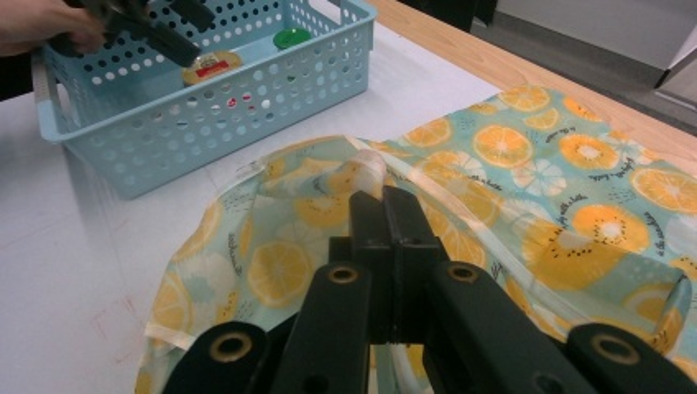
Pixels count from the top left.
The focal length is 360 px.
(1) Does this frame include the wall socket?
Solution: No
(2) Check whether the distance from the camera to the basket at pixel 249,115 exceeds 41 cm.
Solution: No
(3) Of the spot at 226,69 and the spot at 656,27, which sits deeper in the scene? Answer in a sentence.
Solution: Between the spot at 656,27 and the spot at 226,69, the one that lies farther from the camera is the spot at 656,27.
